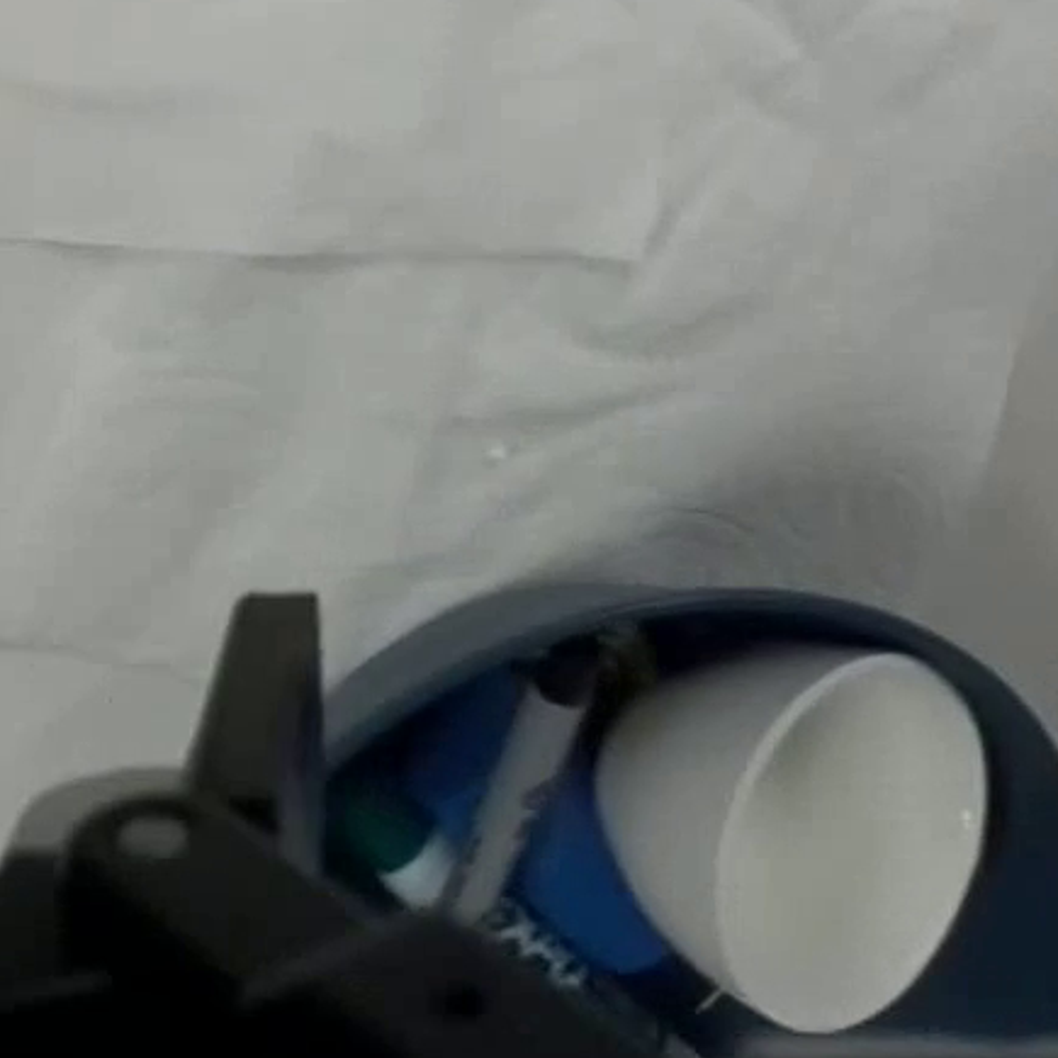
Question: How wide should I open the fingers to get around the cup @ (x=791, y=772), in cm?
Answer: Around 6.4 centimeters across.

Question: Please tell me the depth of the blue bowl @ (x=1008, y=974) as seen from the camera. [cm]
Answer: 32.9 centimeters, roughly.

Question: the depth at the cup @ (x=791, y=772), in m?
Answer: It's 0.286 meters away.

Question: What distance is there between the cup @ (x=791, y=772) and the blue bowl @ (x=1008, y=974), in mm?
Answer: About 78 millimeters, straight-line.

